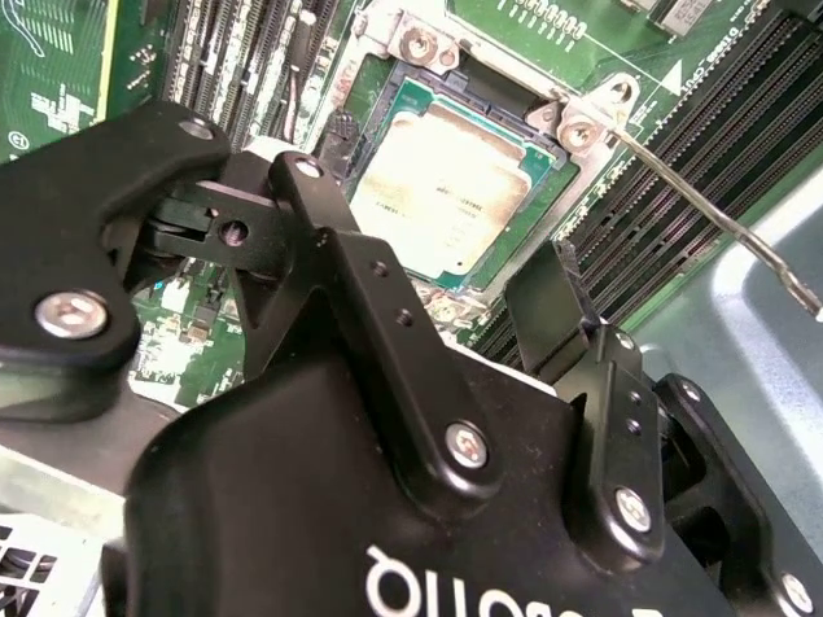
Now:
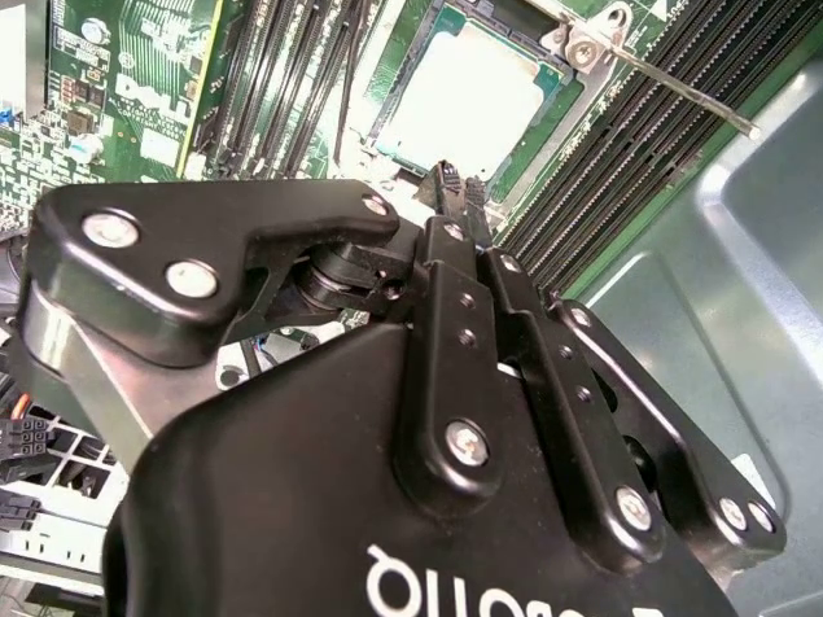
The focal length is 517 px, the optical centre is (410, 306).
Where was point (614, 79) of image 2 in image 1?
[617, 160]
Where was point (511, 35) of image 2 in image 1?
[489, 113]
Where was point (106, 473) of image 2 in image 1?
[35, 593]
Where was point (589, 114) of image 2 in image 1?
[585, 198]
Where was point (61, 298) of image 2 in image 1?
out of view
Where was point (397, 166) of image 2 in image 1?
hidden
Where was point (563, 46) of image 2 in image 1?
[554, 125]
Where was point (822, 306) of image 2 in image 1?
out of view
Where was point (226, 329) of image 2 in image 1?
on the gripper
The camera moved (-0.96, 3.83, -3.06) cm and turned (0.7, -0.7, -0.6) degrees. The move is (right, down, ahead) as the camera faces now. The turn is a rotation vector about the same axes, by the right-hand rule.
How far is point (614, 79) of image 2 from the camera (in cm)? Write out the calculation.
Same point in image 1: (617, 160)
Lens distortion: small
With the camera's turn undone = (617, 160) rotated by (-0.7, 0.7, 0.6) degrees = (625, 168)
Parallax in y = 168 - 79 = 89 px
Pixels from centre = 168 - 306 = -138 px
Depth = (focal length · move down - pixels from centre · move ahead) / parallax = (517 · 3.83 - (-138) · (-3.06)) / 89 = (1980.11 - 422.28) / 89 = 1557.83 / 89 = 17.5 cm
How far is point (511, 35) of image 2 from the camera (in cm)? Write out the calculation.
Same point in image 1: (489, 113)
Lens distortion: small
With the camera's turn undone = (489, 113) rotated by (-0.7, 0.7, 0.6) degrees = (497, 121)
Parallax in y = 121 - 35 = 86 px
Pixels from centre = 121 - 306 = -185 px
Depth = (focal length · move down - pixels from centre · move ahead) / parallax = (517 · 3.83 - (-185) · (-3.06)) / 86 = (1980.11 - 566.1) / 86 = 1414.01 / 86 = 16.4 cm
